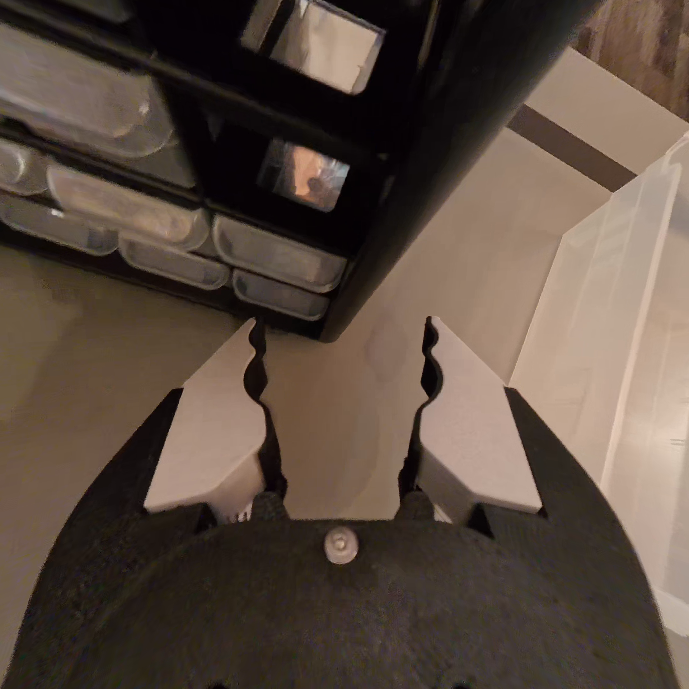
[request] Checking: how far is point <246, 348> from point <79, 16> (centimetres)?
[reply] 8.5
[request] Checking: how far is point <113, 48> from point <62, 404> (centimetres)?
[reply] 19.7
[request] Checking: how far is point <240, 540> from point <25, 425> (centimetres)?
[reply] 21.2
